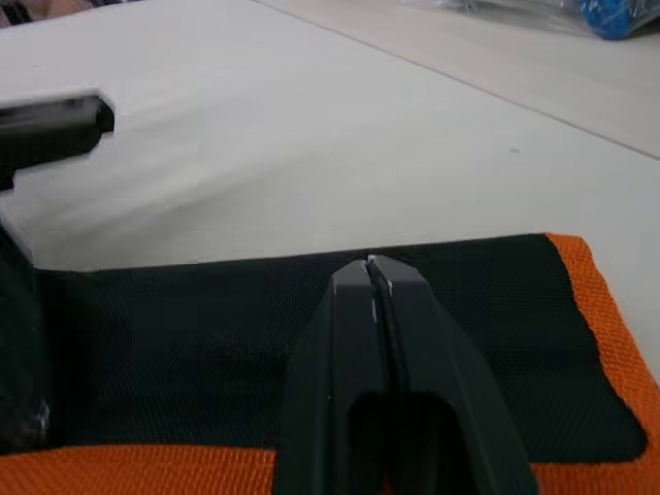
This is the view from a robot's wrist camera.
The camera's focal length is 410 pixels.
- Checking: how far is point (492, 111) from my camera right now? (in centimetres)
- About 19.9 centimetres
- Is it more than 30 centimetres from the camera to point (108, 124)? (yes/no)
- No
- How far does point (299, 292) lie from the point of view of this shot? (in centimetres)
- About 11.3 centimetres
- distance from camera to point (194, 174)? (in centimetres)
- About 18.1 centimetres
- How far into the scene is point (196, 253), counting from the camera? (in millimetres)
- About 136 millimetres
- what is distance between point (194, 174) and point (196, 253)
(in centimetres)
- About 5.9 centimetres
